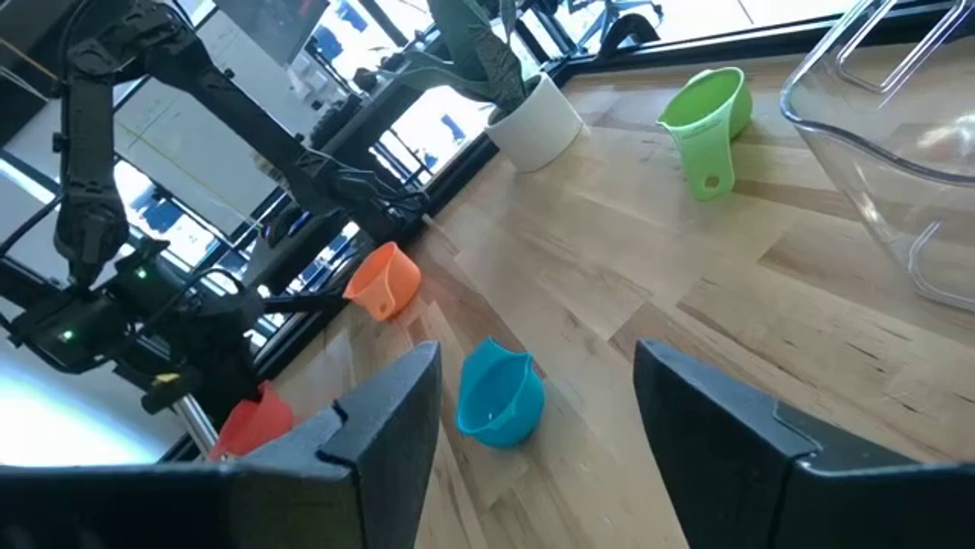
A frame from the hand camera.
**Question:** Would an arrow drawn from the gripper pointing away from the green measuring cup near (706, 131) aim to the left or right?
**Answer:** Left.

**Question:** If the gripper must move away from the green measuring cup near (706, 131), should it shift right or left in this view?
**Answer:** Left.

